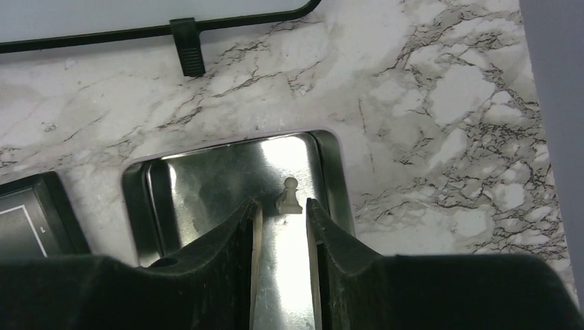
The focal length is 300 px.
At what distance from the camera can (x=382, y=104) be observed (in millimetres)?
217

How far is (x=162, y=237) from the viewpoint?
0.194 metres

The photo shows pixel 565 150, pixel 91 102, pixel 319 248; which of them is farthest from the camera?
pixel 565 150

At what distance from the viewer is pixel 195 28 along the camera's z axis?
0.157 meters

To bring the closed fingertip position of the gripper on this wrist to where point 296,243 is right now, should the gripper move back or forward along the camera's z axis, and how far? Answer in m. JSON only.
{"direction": "forward", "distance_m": 0.061}

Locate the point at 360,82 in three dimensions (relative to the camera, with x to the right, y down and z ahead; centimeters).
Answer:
(4.8, -6.0, 21.3)

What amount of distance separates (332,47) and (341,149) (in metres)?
0.072

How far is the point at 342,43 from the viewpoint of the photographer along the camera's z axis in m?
0.208

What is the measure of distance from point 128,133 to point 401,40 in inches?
7.77

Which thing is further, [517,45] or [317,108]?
[517,45]

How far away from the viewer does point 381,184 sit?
0.724ft

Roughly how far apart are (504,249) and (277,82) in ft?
0.749

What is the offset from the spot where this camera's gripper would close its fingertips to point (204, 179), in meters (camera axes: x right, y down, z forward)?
(-0.053, -0.010, 0.047)

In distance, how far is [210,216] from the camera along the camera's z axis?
0.651ft

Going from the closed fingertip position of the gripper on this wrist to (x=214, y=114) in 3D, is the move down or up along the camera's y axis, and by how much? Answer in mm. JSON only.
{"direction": "up", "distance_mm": 53}

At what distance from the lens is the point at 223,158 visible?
197 mm

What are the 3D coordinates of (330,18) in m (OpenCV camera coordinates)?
(0.026, -0.102, 0.206)

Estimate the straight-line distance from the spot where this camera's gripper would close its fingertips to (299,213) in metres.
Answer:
0.062

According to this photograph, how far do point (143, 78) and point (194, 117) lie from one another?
39 mm

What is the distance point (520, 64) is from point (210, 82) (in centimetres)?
24.1

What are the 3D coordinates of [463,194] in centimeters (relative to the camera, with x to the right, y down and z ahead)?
(13.4, 2.2, 23.4)

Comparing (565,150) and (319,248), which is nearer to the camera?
(319,248)

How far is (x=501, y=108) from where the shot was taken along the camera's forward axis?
0.236 metres

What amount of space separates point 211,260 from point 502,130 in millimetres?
255

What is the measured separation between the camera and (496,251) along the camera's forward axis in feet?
0.801

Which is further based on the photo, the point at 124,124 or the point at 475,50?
the point at 475,50

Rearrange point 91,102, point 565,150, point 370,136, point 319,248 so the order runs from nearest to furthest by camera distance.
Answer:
1. point 319,248
2. point 91,102
3. point 370,136
4. point 565,150
